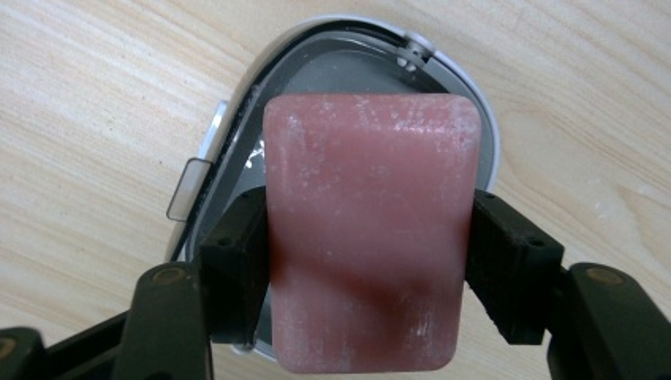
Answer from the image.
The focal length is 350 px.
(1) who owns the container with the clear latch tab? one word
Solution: Unknown
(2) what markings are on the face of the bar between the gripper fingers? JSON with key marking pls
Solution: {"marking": "whitish specks and smudges"}
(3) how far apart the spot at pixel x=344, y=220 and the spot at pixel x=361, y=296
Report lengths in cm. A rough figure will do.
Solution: 2
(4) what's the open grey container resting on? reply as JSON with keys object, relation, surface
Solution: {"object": "grey container", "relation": "on", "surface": "light wood-grain surface"}
